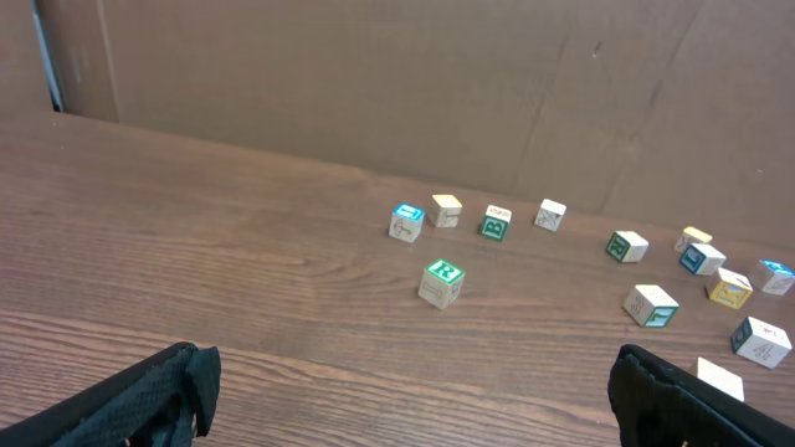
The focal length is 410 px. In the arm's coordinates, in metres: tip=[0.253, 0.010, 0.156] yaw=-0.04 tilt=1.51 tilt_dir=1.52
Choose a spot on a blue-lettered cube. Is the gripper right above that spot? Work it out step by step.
Blue-lettered cube: pixel (406, 215)
Going straight down, the gripper lands: below the picture
Error right in the picture ≈ 0.034 m
Error up in the picture ≈ 0.331 m
Picture right, in the arm's axes = (cos(yaw), sin(yaw)) = (cos(-0.04), sin(-0.04)) = (0.999, -0.040)
Picture up, in the arm's axes = (-sin(yaw), cos(yaw)) = (0.040, 0.999)
Move = error right × picture right + error up × picture up = 0.034 × (0.999, -0.040) + 0.331 × (0.040, 0.999) = (0.047, 0.329) m
Goal = tip + move = (0.253, 0.010) + (0.047, 0.329) = (0.300, 0.339) m
Distance to move = √(0.047² + 0.329²) = 0.332 m
Lined up (within 0.02 m)? 0.332 ≥ 0.02, so no
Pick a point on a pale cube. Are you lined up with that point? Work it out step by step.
Pale cube: pixel (650, 304)
Going straight down, the gripper lands: below the picture
Error right in the picture ≈ 0.276 m
Error up in the picture ≈ 0.236 m
Picture right, in the arm's axes = (cos(yaw), sin(yaw)) = (cos(-0.04), sin(-0.04)) = (0.999, -0.040)
Picture up, in the arm's axes = (-sin(yaw), cos(yaw)) = (0.040, 0.999)
Move = error right × picture right + error up × picture up = 0.276 × (0.999, -0.040) + 0.236 × (0.040, 0.999) = (0.285, 0.225) m
Goal = tip + move = (0.253, 0.010) + (0.285, 0.225) = (0.538, 0.235) m
Distance to move = √(0.285² + 0.225²) = 0.363 m
Lined up (within 0.02 m)? 0.363 ≥ 0.02, so no
